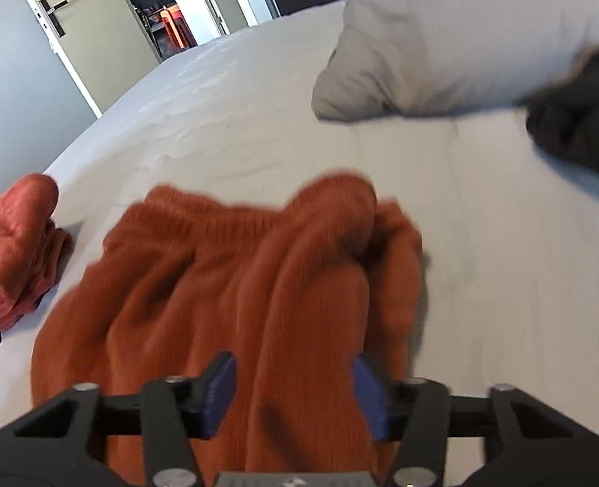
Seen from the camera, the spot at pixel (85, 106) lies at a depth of 76.7 inches.
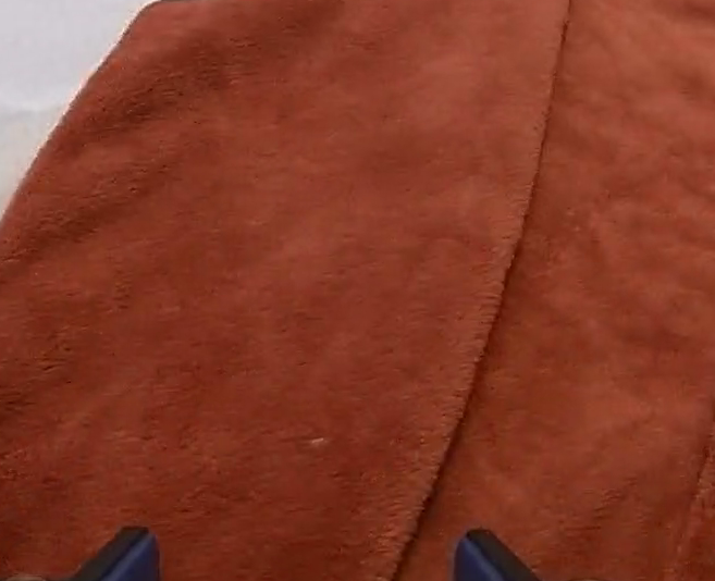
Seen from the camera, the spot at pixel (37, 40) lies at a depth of 16.6 inches.
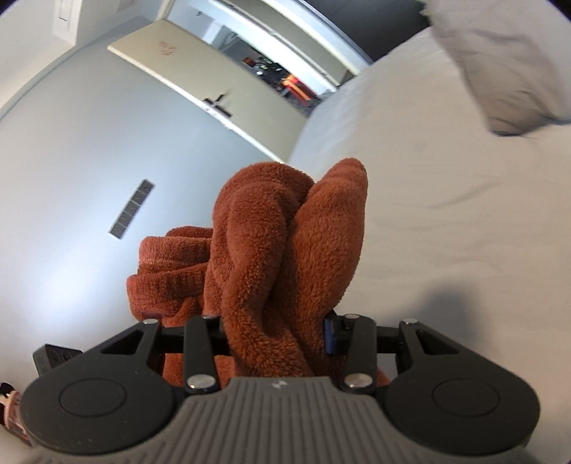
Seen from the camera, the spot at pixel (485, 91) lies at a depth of 13.4 inches.
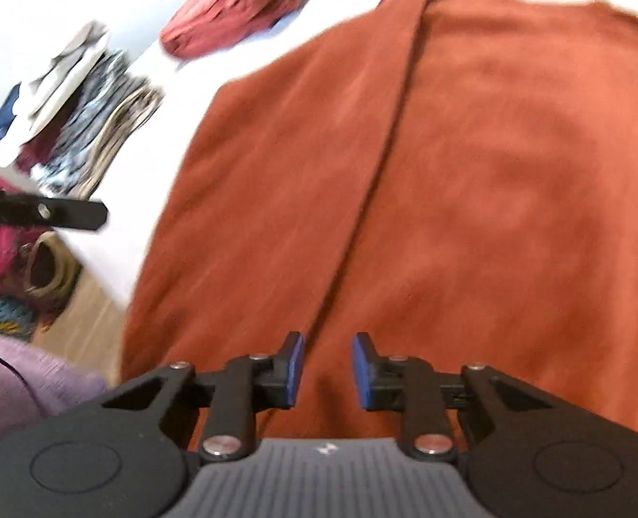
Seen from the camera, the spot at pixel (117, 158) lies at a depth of 18.2 inches.
